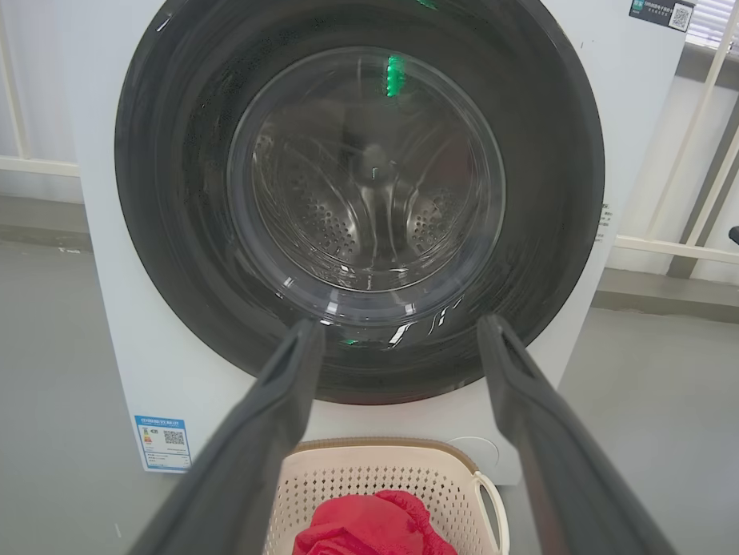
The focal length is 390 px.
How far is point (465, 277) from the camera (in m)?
0.49
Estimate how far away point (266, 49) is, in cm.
35.4
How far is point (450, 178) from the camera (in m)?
0.45
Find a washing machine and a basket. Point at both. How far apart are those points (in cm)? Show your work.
Washing machine: pixel (361, 141), depth: about 43.8 cm
Basket: pixel (337, 467), depth: about 56.3 cm
Difference in the image plane: about 42.7 cm
Depth difference = 56.3 - 43.8 = 12.5 cm
Total distance = sqrt(difference in the image plane^2 + depth difference^2) = sqrt(42.7^2 + 12.5^2) = 44.5 cm
